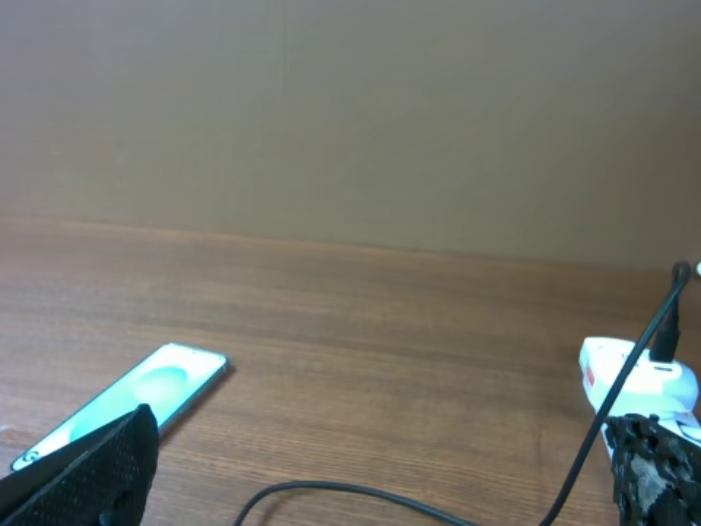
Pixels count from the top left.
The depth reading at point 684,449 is 7.1 centimetres.
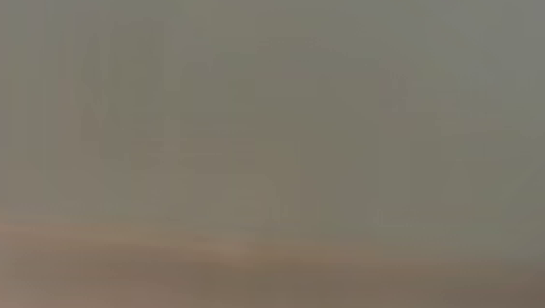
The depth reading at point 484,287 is 66.0 centimetres.
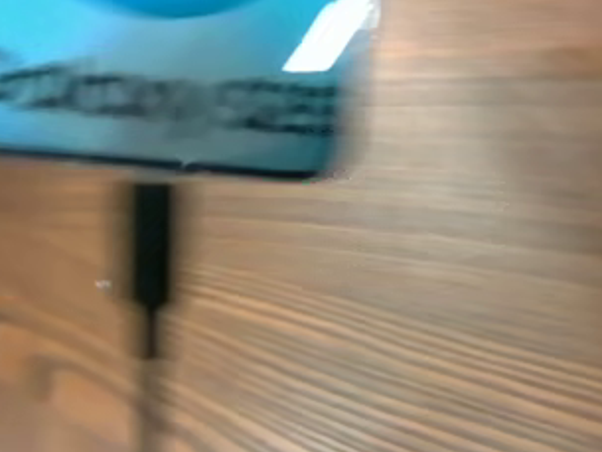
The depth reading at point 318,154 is 11.1 centimetres.
